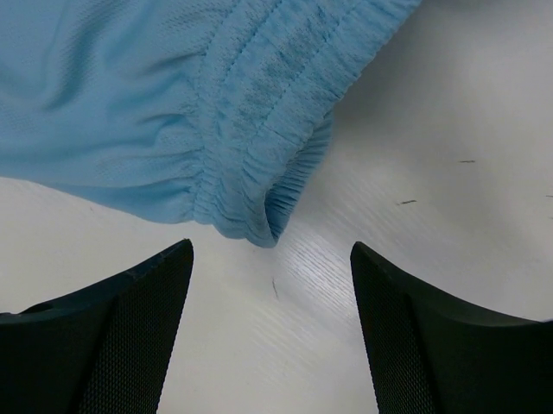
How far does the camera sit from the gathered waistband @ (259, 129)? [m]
about 0.142 m
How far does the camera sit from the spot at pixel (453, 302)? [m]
about 0.082 m
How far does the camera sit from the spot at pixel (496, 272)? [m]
about 0.197 m
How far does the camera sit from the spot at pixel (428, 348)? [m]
about 0.069 m
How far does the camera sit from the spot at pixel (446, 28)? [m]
about 0.152 m
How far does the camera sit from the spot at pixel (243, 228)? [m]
about 0.176 m
